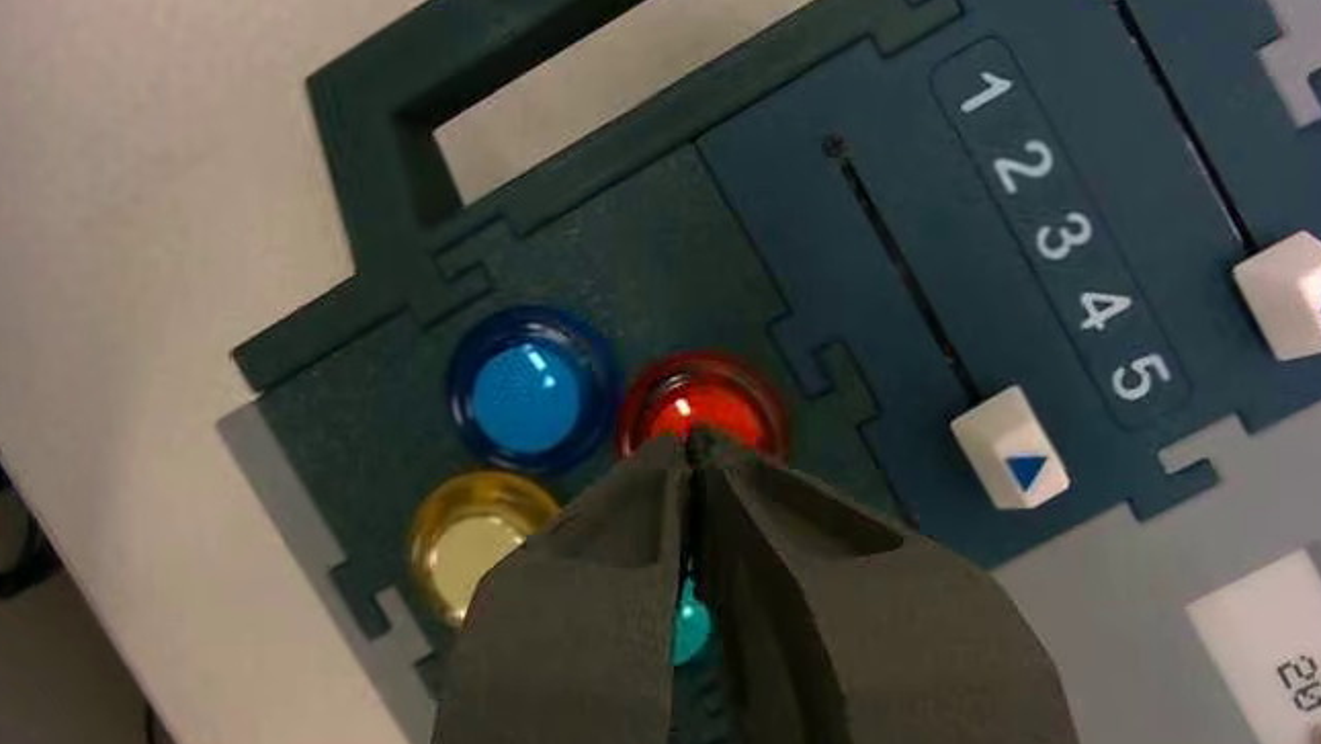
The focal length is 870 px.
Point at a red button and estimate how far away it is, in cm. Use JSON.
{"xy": [697, 388], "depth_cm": 15.8}
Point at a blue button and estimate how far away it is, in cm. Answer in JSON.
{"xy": [529, 382], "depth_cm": 15.8}
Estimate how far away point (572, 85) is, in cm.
24.9
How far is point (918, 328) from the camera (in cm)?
16.0
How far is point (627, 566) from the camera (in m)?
0.087
